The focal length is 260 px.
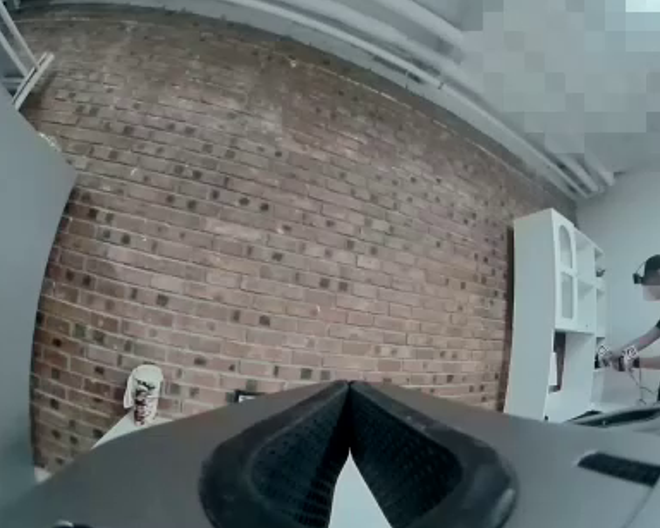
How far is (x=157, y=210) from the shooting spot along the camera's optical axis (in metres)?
0.805

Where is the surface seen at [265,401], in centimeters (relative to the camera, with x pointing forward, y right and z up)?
(9.2, -2.5, -5.3)

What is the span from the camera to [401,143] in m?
1.197

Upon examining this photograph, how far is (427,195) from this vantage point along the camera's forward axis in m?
1.202

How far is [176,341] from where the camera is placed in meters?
0.778

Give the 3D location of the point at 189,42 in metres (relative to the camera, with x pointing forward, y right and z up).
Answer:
(0.903, -0.669, 1.036)

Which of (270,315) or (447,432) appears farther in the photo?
(270,315)

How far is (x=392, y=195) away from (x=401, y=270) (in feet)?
1.137

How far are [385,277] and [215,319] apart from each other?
2.207 feet

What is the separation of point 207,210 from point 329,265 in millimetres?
491

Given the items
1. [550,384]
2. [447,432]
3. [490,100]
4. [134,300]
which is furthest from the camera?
[490,100]

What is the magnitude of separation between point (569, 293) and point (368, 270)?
1.155 m

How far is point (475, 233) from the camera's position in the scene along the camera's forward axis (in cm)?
128.7

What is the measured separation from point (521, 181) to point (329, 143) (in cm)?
147.2

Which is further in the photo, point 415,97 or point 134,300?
point 415,97

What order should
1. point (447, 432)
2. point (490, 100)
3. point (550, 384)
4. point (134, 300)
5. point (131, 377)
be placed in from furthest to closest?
1. point (490, 100)
2. point (550, 384)
3. point (134, 300)
4. point (131, 377)
5. point (447, 432)

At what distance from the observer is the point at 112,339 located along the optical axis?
2.313 ft

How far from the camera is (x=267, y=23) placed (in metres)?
1.015

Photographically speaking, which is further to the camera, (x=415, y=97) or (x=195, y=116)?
(x=415, y=97)

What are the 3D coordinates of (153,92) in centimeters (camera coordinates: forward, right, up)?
(83.3, -73.4, 70.3)

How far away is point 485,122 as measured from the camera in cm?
141.8

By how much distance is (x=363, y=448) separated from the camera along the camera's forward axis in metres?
0.094

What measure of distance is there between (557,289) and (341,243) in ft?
3.630
